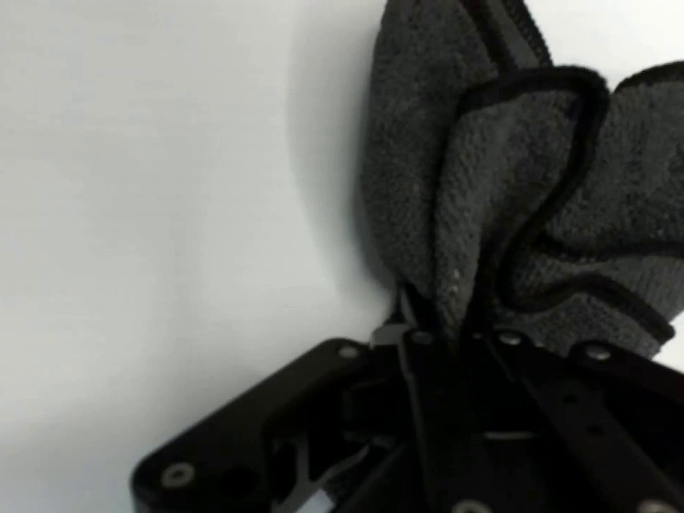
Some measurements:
Tell me the distance between the camera and the spot at pixel (86, 321).
=> roughly 176 mm
Camera-to-spot at pixel (386, 459) range?
=> roughly 91 mm
Which one is closer up, the spot at pixel (211, 255) or the spot at pixel (447, 486)?
=> the spot at pixel (447, 486)
How far does the camera sit from the spot at pixel (609, 467)?
=> roughly 78 mm
How far is the spot at pixel (447, 486) located from the spot at pixel (139, 35)?
=> roughly 194 mm
Give me the depth of the spot at pixel (139, 35).
=> roughly 198 mm
Find the depth of the spot at pixel (2, 335).
=> roughly 174 mm
The spot at pixel (211, 255) is how far from the spot at pixel (386, 459)?
=> roughly 111 mm
